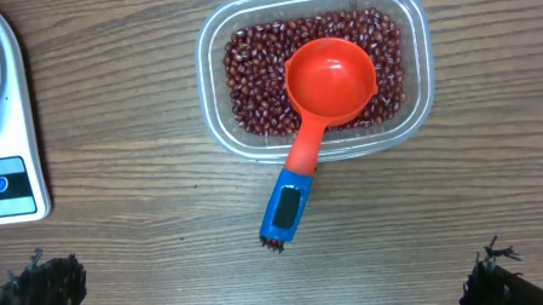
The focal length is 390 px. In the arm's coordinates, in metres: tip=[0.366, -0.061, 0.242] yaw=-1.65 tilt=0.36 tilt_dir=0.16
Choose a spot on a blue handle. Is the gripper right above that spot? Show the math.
Blue handle: pixel (286, 208)
Going straight down, the gripper lands at: (302, 169)
Gap right in the image ≈ -0.010 m
Gap up in the image ≈ -0.025 m
Image right, in the arm's axes = (cos(yaw), sin(yaw)) = (cos(-1.65), sin(-1.65)) = (-0.079, -0.997)
Image up, in the arm's axes = (-sin(yaw), cos(yaw)) = (0.997, -0.079)
Move = gap right × image right + gap up × image up = -0.010 × (-0.079, -0.997) + (-0.025) × (0.997, -0.079) = (-0.024, 0.012) m
Goal = tip + move = (0.366, -0.061) + (-0.024, 0.012) = (0.342, -0.049) m
Distance to move = √((-0.024)² + 0.012²) = 0.027 m
Lined up (within 0.02 m)? 0.027 ≥ 0.02, so no
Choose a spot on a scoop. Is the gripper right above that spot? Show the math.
Scoop: pixel (331, 72)
Going straight down, the gripper lands at: (302, 169)
Gap right in the image ≈ 0.020 m
Gap up in the image ≈ 0.067 m
Image right, in the arm's axes = (cos(yaw), sin(yaw)) = (cos(-1.65), sin(-1.65)) = (-0.079, -0.997)
Image up, in the arm's axes = (-sin(yaw), cos(yaw)) = (0.997, -0.079)
Move = gap right × image right + gap up × image up = 0.020 × (-0.079, -0.997) + 0.067 × (0.997, -0.079) = (0.065, -0.025) m
Goal = tip + move = (0.366, -0.061) + (0.065, -0.025) = (0.431, -0.086) m
Distance to move = √(0.065² + (-0.025)²) = 0.070 m
Lined up (within 0.02 m)? 0.070 ≥ 0.02, so no
